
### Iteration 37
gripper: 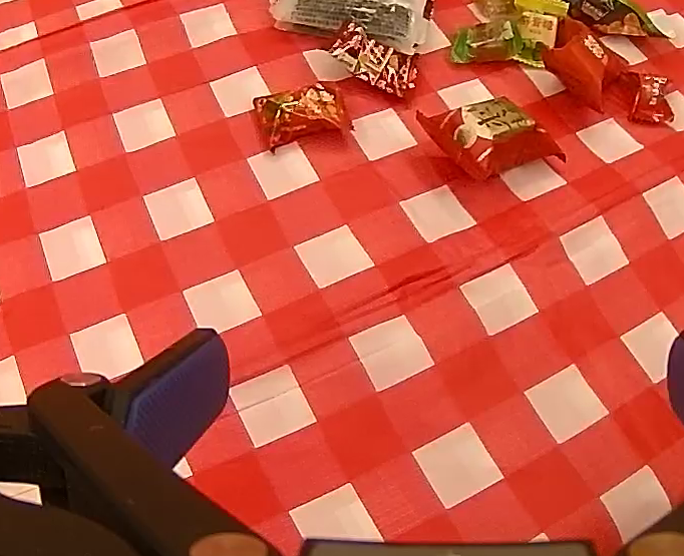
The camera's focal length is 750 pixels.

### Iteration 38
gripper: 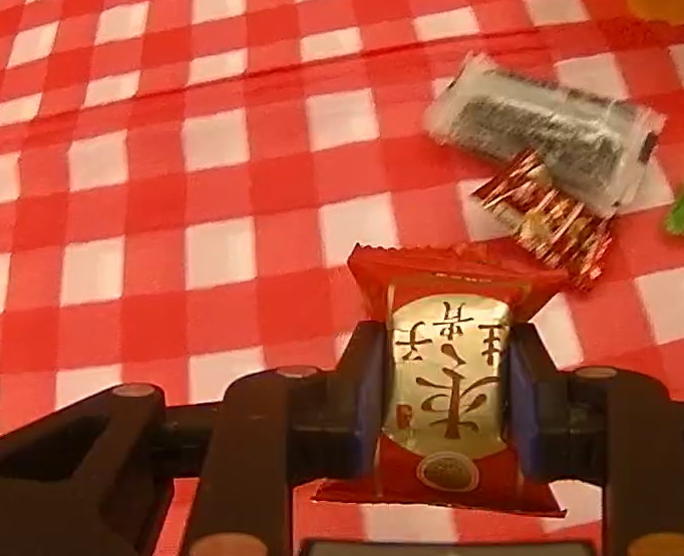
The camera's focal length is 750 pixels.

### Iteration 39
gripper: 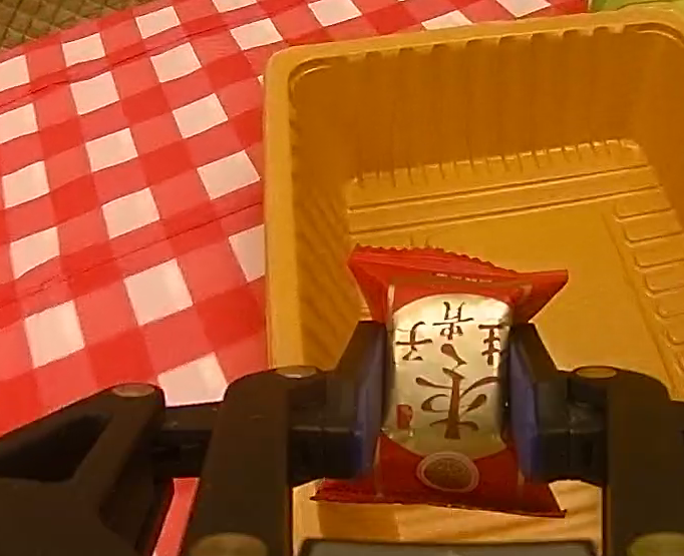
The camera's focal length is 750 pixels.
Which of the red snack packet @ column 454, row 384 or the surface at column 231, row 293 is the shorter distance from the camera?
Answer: the red snack packet @ column 454, row 384
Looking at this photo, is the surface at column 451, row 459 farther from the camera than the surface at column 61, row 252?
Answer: no
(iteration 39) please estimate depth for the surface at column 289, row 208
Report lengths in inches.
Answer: about 11.3 inches
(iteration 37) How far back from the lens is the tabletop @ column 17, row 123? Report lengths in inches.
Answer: about 14.7 inches
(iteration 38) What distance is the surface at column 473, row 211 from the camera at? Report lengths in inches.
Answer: about 11.3 inches
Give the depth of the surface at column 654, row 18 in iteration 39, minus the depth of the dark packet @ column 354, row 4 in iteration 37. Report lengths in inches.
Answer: -2.5 inches
